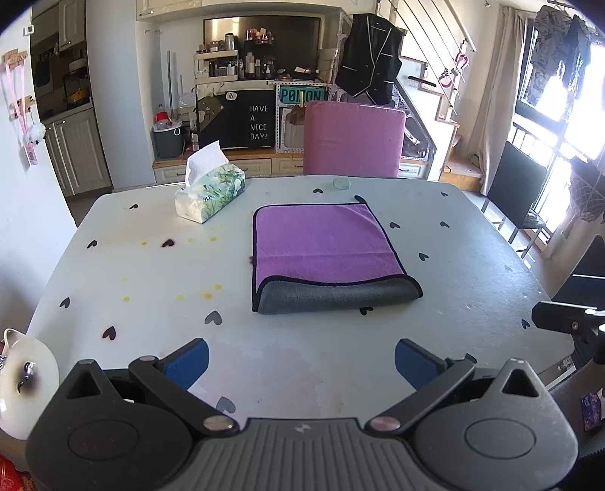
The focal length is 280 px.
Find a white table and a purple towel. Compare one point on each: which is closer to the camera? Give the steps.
White table: at (151, 272), depth ≈ 49.9 cm
Purple towel: at (321, 241), depth ≈ 58.3 cm
Depths: 49.9 < 58.3
Closer to the camera: white table
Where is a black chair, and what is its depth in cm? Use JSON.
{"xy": [518, 188], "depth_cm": 135.4}
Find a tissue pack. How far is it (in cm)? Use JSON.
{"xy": [210, 194], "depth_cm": 59.1}
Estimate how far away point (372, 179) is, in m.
0.819
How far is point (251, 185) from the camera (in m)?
0.745
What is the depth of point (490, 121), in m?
2.131
